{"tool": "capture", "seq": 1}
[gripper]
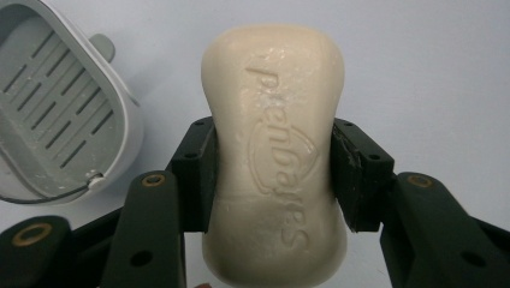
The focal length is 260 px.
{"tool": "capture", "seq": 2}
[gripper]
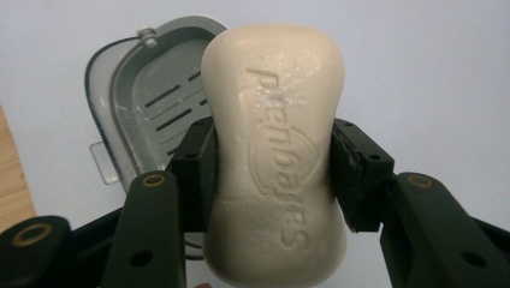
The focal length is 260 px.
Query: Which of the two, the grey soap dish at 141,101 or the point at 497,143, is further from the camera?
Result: the point at 497,143
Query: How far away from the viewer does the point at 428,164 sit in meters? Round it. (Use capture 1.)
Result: ~0.19 m
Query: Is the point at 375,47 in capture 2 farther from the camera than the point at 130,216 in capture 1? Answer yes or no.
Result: yes
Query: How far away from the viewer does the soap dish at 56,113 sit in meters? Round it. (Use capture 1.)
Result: ~0.16 m
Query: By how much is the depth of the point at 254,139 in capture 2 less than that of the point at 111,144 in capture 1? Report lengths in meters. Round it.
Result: 0.07 m
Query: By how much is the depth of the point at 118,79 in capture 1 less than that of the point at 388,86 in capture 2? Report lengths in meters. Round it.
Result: 0.05 m
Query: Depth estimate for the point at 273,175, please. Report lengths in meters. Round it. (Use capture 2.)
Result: ~0.09 m
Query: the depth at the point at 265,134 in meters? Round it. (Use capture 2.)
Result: ~0.09 m
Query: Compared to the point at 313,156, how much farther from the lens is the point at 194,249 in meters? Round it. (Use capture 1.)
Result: ~0.09 m
